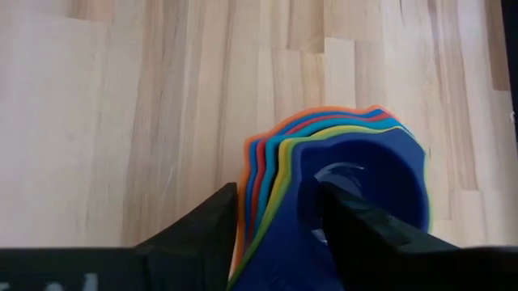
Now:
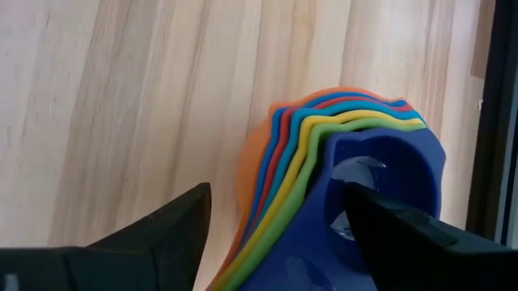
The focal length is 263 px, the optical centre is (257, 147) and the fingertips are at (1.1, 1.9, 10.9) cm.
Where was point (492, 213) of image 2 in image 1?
out of view
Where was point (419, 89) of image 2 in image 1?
[440, 112]
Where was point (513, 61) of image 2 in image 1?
out of view
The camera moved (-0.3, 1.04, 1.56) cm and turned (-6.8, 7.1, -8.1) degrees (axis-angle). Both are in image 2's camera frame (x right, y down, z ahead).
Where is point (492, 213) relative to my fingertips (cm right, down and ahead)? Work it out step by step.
Same point in image 1: out of view, so can't triangulate
Estimated depth ~ 19.5 cm
Right of the camera ~ 17.7 cm
Down from the camera ~ 5.0 cm
From the fingertips = (right, down, depth) - fingertips = (17.7, 5.0, 19.5) - (1.1, 1.9, 10.9) = (16.6, 3.1, 8.6) cm
Is that point where the fingertips would close? no
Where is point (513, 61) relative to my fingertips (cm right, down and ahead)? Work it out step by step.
Same point in image 1: out of view, so can't triangulate
Estimated depth ~ 19.8 cm
Right of the camera ~ 19.5 cm
Down from the camera ~ -6.6 cm
From the fingertips = (right, down, depth) - fingertips = (19.5, -6.6, 19.8) - (1.1, 1.9, 10.9) = (18.4, -8.5, 8.9) cm
Is that point where the fingertips would close? no
